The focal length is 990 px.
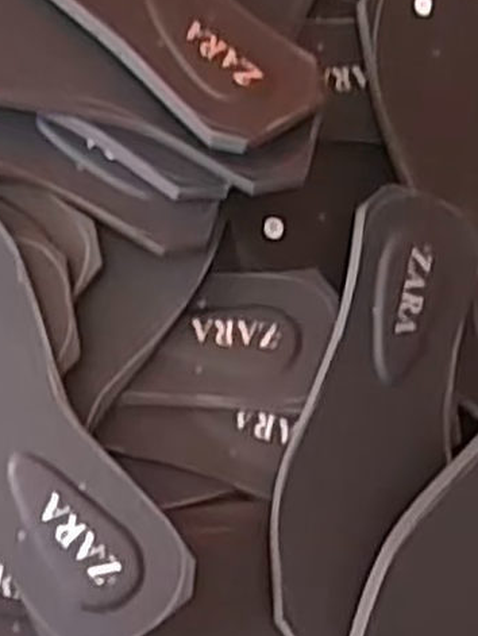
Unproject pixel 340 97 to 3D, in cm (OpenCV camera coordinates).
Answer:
(5.7, -12.4, 56.5)

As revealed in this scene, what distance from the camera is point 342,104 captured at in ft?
1.856

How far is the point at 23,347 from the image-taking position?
0.453 metres

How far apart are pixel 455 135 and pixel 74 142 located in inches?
8.50

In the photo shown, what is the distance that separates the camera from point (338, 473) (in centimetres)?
49.5

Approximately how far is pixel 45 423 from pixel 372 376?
0.554 ft

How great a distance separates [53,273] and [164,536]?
13.5 cm

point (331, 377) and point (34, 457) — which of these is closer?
point (34, 457)

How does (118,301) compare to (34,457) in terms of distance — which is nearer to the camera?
(34,457)

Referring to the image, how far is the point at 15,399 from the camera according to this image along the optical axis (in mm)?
453

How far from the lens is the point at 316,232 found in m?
0.555

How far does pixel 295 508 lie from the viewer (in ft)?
1.582

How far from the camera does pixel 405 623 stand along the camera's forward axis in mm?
482

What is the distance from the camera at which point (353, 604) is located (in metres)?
0.485

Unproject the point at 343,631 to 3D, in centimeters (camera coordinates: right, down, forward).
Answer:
(5.1, 15.2, 48.1)

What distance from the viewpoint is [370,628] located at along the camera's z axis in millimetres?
477

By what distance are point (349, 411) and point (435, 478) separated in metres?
0.055

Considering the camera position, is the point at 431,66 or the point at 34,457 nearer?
the point at 34,457

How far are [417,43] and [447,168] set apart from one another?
0.073 m

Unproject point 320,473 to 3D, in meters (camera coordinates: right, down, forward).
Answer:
(0.040, 0.077, 0.491)

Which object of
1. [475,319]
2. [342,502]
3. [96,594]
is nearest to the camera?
[96,594]

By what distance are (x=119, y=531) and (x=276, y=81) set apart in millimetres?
225

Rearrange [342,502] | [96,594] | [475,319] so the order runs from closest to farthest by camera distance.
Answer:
[96,594] < [342,502] < [475,319]
